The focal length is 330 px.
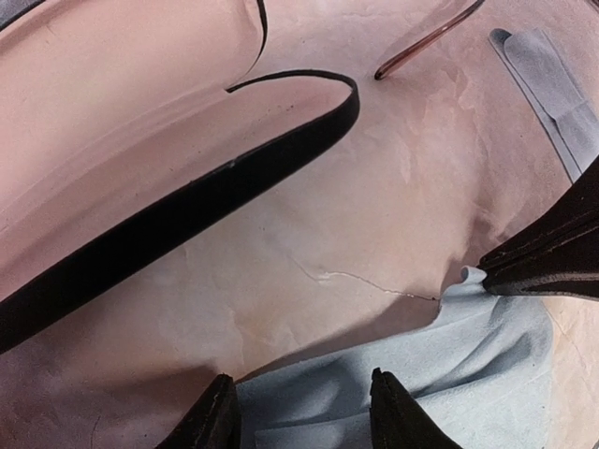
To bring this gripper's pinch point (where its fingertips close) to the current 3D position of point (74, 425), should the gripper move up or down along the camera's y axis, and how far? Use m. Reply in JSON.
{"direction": "down", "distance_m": 0.021}

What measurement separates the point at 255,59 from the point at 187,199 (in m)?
0.090

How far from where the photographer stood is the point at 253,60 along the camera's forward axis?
0.406 ft

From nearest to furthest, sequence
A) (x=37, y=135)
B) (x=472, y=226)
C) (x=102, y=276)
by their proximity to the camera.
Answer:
(x=102, y=276), (x=37, y=135), (x=472, y=226)

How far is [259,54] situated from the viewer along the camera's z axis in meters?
0.127

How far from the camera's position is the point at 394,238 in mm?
118

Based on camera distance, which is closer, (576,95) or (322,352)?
(322,352)

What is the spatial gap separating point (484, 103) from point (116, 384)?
0.662 ft

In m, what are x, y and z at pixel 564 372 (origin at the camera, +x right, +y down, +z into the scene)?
(0.131, 0.073, 0.116)

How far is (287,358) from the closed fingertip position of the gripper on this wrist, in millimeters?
12

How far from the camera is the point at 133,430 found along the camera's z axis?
88 millimetres

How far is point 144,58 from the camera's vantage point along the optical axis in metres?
0.099

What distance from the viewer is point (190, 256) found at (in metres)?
0.106

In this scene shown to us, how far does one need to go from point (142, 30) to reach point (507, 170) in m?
0.165

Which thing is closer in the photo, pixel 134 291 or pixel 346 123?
pixel 346 123

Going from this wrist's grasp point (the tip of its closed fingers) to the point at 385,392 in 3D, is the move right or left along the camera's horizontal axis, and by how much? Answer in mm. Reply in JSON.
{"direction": "right", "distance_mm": 22}

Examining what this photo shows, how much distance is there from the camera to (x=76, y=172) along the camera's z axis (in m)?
0.104

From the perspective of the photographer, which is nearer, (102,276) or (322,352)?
(102,276)

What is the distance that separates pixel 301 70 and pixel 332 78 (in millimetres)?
14

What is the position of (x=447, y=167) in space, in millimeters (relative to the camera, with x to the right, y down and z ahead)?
(62, -24, 129)

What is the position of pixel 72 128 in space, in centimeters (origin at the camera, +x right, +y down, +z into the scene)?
(-8.4, -3.6, 9.9)

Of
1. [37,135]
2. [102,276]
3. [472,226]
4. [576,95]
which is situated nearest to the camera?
[102,276]

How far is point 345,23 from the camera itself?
0.465 ft

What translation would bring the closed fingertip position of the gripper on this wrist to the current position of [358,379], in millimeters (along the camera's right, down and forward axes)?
(18, 1, 8)

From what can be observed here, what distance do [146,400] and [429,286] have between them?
108 millimetres

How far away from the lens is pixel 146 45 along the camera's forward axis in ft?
0.317

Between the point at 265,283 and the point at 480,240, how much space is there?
89 millimetres
